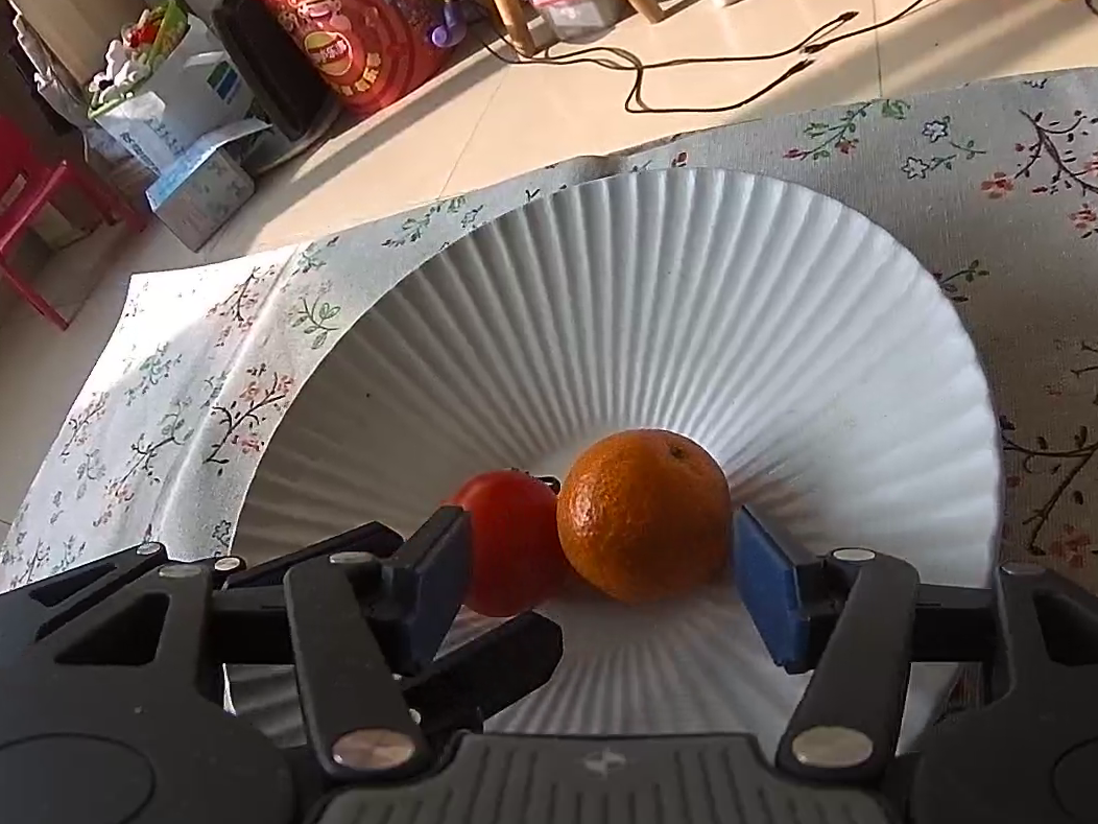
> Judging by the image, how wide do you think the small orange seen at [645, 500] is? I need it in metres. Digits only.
0.039
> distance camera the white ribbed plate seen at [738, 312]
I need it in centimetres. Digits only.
20.6
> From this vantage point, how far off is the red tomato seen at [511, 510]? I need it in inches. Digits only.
7.2
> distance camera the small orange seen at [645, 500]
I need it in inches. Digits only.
6.5
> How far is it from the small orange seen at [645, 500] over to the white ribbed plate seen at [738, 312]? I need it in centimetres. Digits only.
6.5
